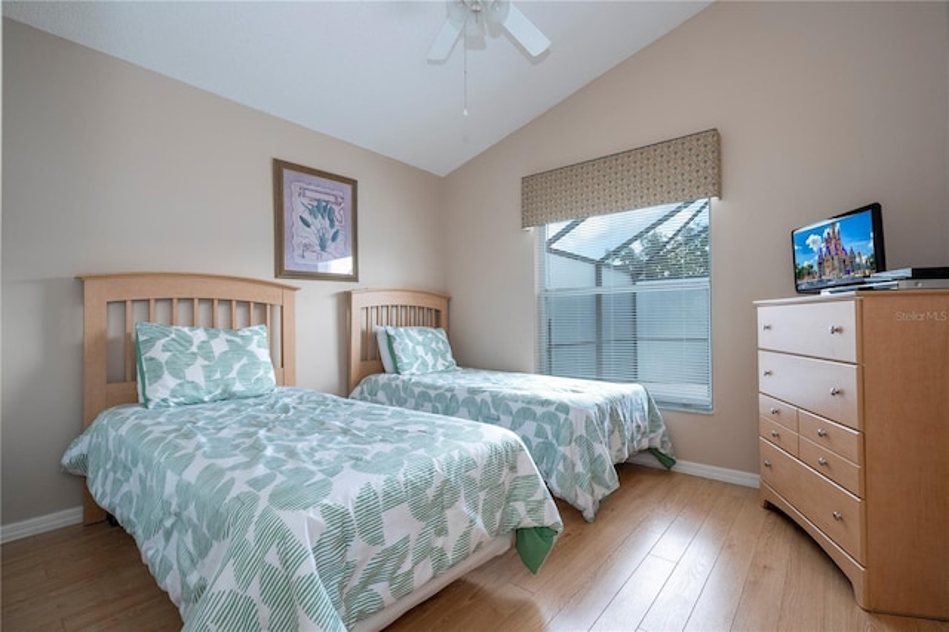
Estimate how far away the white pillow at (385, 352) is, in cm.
325.8
